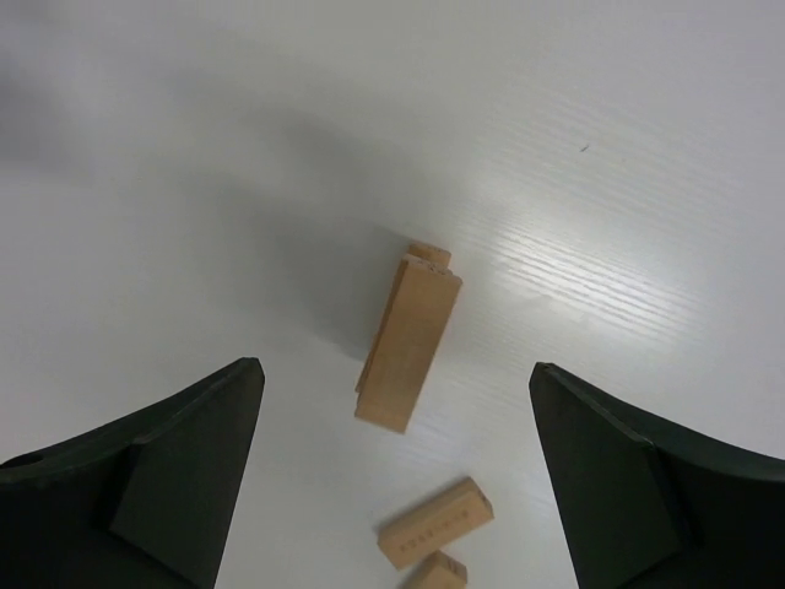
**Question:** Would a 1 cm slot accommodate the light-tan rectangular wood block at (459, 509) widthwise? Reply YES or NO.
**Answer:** NO

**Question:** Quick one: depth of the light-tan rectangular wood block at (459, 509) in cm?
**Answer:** ~30.0 cm

